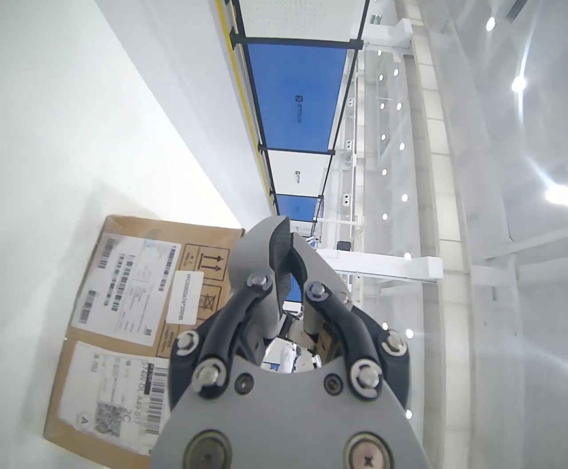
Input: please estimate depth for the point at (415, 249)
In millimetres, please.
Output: In this image, the depth of the point at (415, 249) is roughly 5243 millimetres.
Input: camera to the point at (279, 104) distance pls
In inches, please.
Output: From the lens, the point at (279, 104) is about 97.0 inches away.
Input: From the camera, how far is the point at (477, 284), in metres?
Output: In this image, the depth of the point at (477, 284) is roughly 4.190 metres.
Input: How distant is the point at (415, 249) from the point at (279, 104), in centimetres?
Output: The actual distance between the point at (279, 104) and the point at (415, 249) is close to 470.2 centimetres.
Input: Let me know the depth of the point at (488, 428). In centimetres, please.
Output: The point at (488, 428) is at a depth of 318.8 centimetres.
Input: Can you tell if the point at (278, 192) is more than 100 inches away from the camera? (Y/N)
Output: Y
